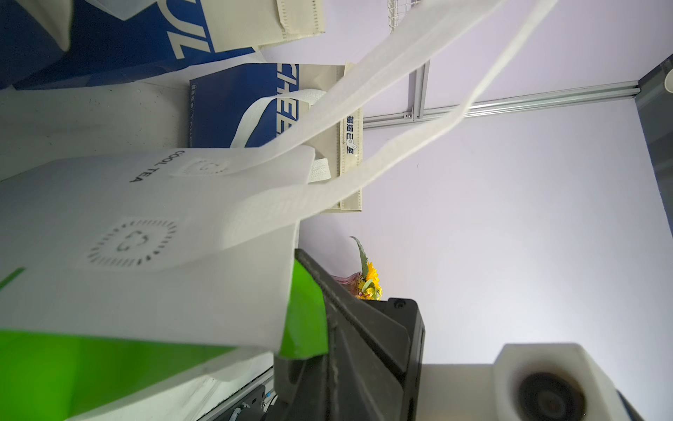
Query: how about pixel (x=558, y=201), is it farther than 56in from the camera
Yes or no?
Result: No.
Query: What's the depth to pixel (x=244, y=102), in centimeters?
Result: 32.6cm.
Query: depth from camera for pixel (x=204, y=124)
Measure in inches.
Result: 13.7in.
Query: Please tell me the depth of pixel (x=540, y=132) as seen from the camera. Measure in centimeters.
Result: 69.8cm.
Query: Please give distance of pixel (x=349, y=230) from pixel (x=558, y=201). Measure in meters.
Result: 0.592m.
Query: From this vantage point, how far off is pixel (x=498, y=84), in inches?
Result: 26.3in.
